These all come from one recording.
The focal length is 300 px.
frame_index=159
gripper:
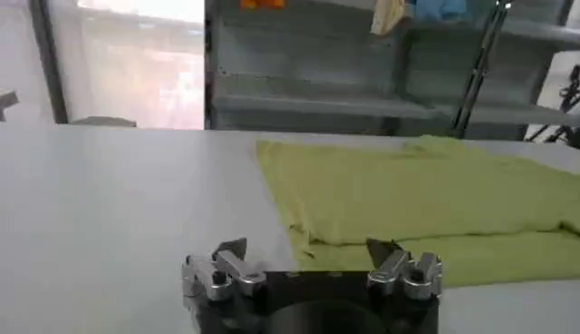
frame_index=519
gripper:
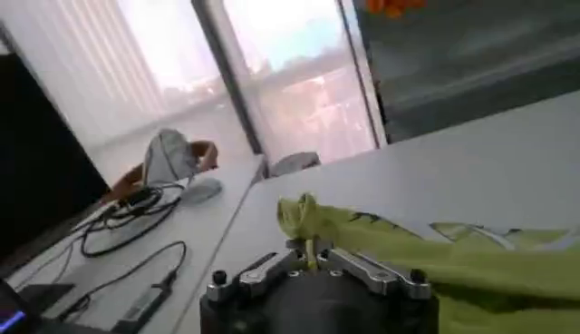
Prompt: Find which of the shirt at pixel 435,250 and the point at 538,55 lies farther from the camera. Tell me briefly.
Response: The point at 538,55, by depth.

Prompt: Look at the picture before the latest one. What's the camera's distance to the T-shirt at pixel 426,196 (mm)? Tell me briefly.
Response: Its depth is about 379 millimeters.

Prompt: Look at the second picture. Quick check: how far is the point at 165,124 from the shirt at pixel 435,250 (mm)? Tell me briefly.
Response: My estimate is 1890 millimeters.

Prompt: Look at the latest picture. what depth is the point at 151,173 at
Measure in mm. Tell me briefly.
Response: Looks like 1495 millimeters.

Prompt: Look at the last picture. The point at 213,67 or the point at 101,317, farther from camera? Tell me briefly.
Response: I think the point at 213,67.

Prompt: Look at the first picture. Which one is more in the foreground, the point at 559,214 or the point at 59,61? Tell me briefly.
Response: The point at 559,214 is nearer.

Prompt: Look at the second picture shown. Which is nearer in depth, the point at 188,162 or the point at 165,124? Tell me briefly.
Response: The nearer one is the point at 188,162.

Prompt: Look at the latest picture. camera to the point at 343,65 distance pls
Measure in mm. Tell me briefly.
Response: About 1558 millimeters from the camera.

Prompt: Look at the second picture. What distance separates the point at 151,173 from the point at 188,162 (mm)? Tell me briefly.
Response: ~191 millimeters

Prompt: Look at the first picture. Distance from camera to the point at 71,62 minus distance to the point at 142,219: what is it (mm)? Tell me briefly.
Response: By about 1093 millimeters.

